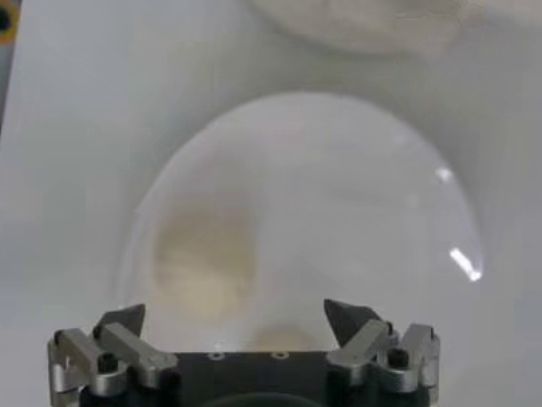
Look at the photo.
(1) How far does the point at 317,20 lie from the point of view of this shot?
Solution: 0.380 m
(2) Depth to the point at 39,198, please.
Solution: 0.318 m
(3) Is the point at 324,221 less than 0.9 m out from the lens? Answer yes or no.
Solution: Yes
